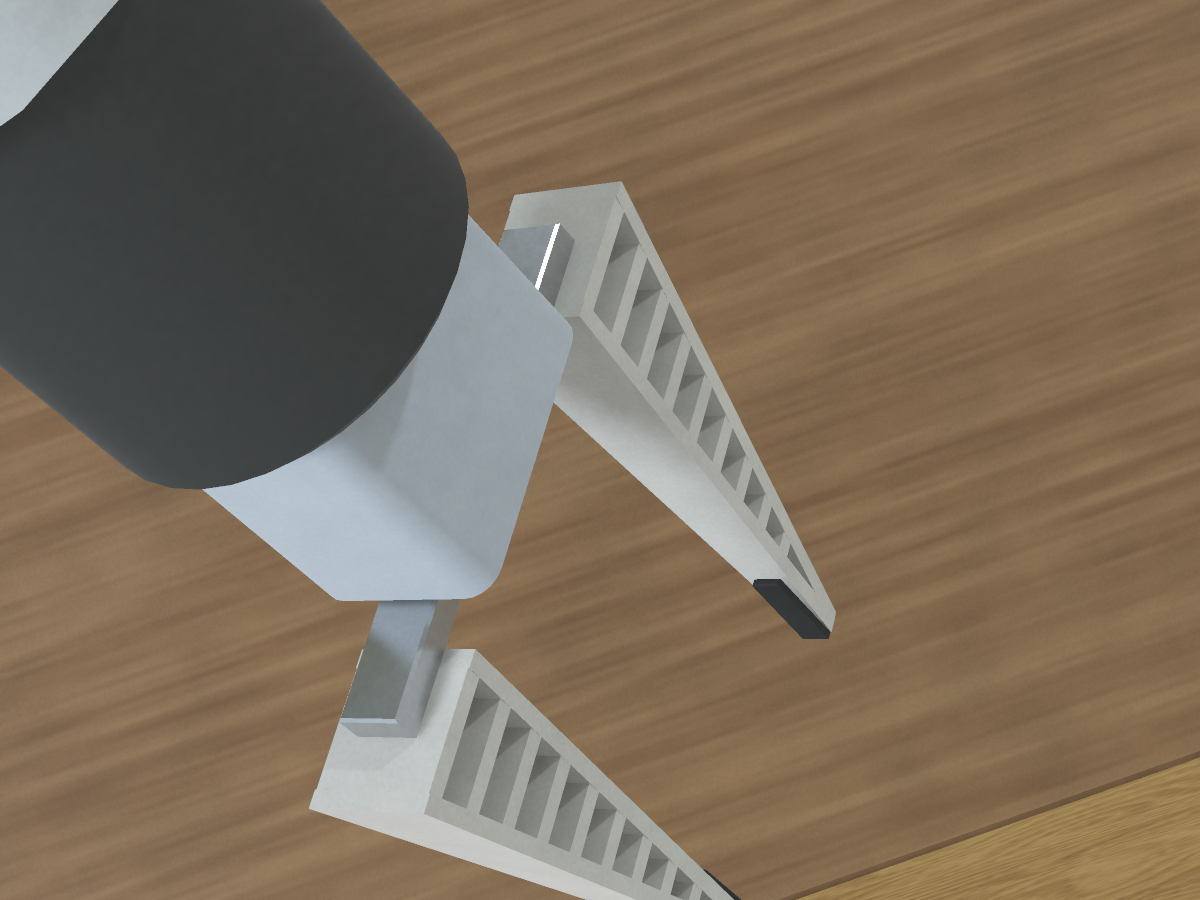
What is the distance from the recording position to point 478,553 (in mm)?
377

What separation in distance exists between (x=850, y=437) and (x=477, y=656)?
16.11 inches

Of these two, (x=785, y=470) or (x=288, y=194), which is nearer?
(x=288, y=194)

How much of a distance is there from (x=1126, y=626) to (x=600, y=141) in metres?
0.22

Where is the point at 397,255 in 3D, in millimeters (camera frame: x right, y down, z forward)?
(-27, -26, 339)

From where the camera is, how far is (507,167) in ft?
2.60

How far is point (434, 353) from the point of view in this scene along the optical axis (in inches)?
14.58

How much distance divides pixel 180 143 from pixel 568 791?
15.0cm

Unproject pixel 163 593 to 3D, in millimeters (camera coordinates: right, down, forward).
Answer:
(-135, 44, 776)

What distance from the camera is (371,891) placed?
2.508ft

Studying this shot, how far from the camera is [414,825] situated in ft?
1.26

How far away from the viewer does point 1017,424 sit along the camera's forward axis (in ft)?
2.56

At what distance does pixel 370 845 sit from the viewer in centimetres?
76.6

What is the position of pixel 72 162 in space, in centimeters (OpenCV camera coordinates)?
(-6.3, -3.5, 30.3)

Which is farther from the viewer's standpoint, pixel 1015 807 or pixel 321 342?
pixel 1015 807

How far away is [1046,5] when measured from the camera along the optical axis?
799 millimetres

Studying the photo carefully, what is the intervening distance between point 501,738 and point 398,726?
0.065ft

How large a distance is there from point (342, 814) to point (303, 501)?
0.171 ft

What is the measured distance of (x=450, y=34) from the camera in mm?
798

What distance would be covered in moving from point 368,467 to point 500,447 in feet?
0.10
